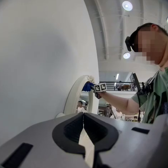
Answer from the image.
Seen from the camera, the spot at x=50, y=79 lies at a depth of 193 mm.
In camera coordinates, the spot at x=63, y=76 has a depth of 262 mm.
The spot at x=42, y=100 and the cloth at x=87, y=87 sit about 440 mm from each other.
